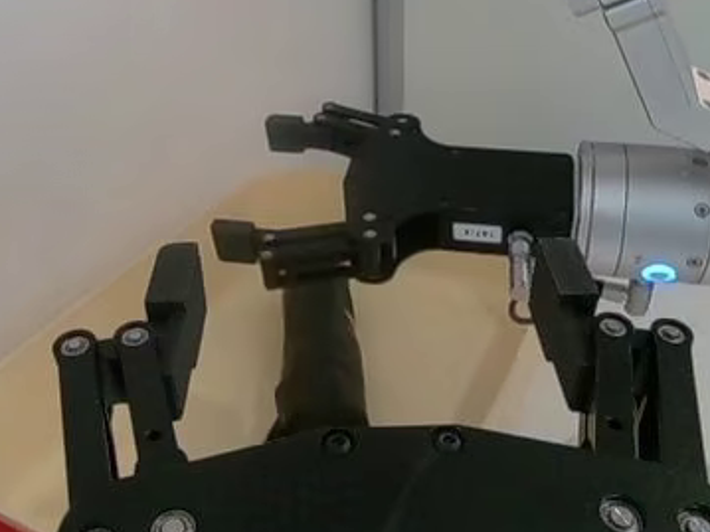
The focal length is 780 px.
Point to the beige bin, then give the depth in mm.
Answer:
(262, 190), 609 mm

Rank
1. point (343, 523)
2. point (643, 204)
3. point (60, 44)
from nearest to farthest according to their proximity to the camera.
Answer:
point (343, 523) < point (643, 204) < point (60, 44)

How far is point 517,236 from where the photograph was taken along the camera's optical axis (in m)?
0.323

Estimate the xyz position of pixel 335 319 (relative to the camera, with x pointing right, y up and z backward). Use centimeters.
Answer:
(-1.4, -3.8, -56.9)

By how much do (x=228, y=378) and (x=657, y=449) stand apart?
0.443 metres

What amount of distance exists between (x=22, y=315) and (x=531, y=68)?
52.7 cm

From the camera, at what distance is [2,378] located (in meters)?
0.417

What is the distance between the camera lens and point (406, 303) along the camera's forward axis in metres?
0.649

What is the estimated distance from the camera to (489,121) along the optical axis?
809 millimetres

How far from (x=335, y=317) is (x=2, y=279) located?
226 millimetres

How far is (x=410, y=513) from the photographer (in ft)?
0.364

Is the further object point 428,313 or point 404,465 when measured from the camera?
point 428,313

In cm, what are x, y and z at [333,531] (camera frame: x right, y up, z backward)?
(-0.3, -3.6, -10.9)

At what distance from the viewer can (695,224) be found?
0.319m

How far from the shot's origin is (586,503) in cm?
11.2

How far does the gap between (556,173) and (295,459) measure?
0.245 metres

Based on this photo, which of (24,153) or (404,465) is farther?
(24,153)

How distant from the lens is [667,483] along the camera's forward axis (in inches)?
4.53
